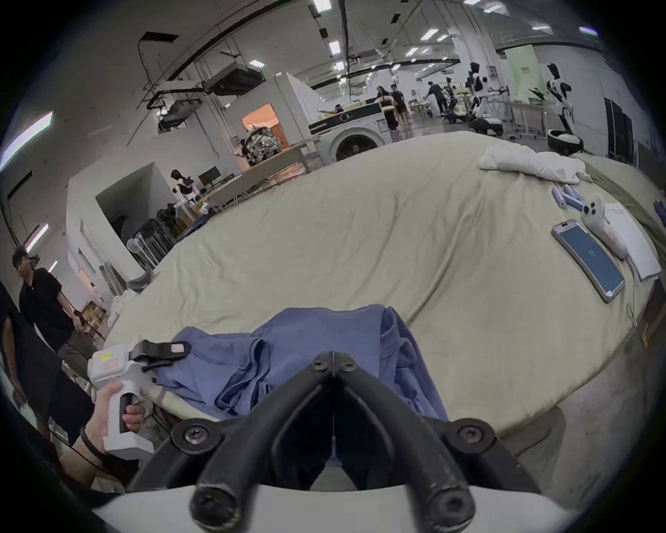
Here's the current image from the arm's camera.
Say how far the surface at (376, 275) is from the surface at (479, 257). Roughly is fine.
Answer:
6 inches.
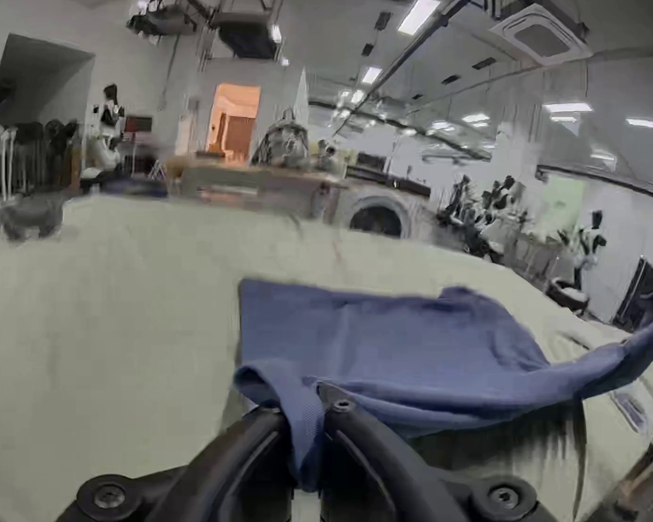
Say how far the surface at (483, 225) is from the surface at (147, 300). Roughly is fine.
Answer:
204 inches.
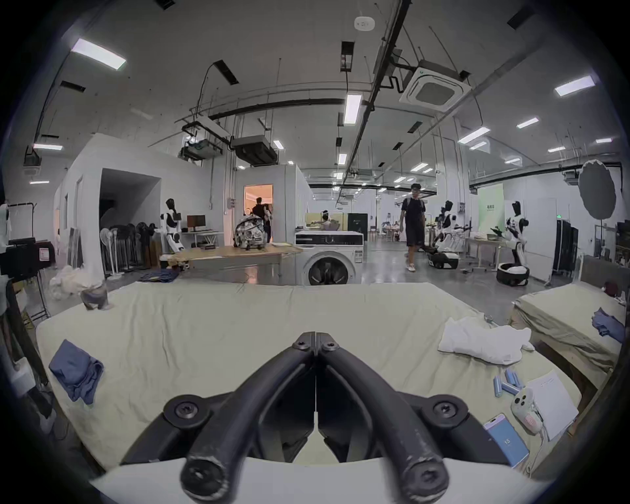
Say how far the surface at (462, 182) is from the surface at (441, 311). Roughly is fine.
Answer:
269 inches.
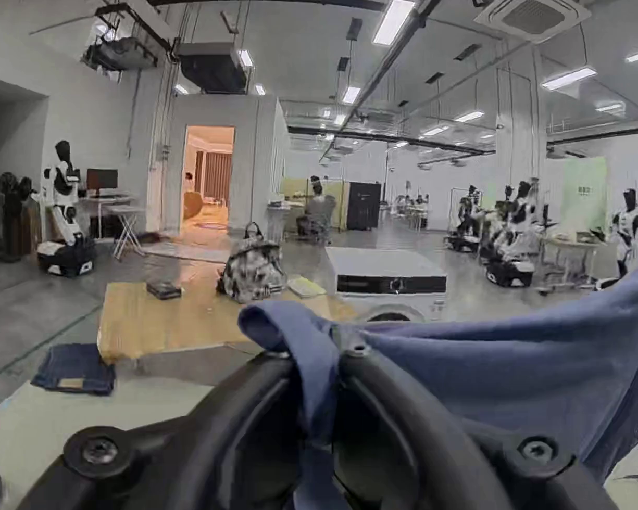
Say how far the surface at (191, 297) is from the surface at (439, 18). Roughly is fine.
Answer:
277 inches.
